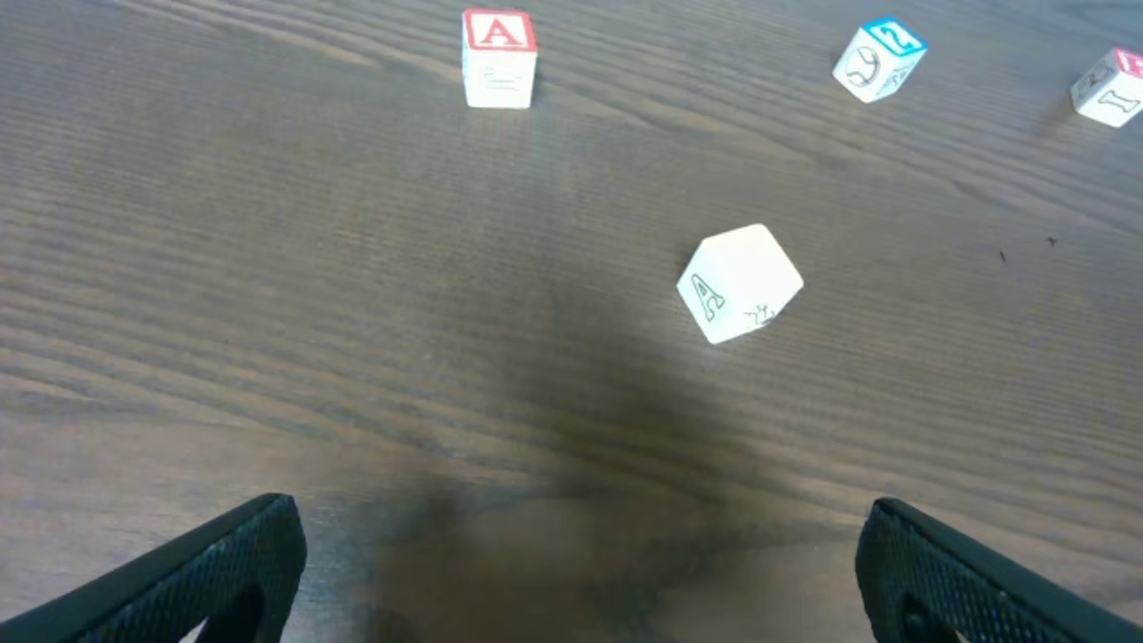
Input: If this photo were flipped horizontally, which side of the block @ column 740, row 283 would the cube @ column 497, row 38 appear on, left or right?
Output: Right.
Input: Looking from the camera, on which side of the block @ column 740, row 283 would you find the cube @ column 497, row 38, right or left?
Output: Left.
